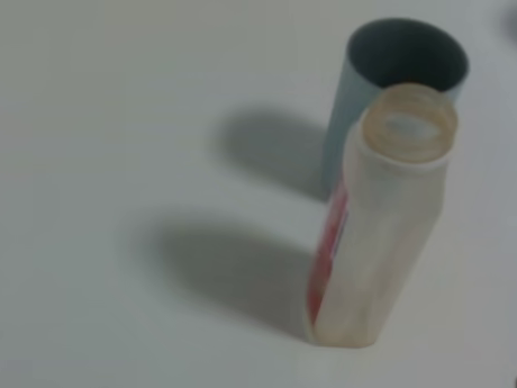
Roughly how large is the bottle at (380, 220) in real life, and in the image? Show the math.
Real size ~ 14.7 cm
Endpoints: (347, 346), (418, 84)
Apparent size = sqrt((418 - 347)**2 + (346 - 84)**2) = 271 px
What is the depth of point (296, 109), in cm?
51.1
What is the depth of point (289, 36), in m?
0.565
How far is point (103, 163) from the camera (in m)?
0.471
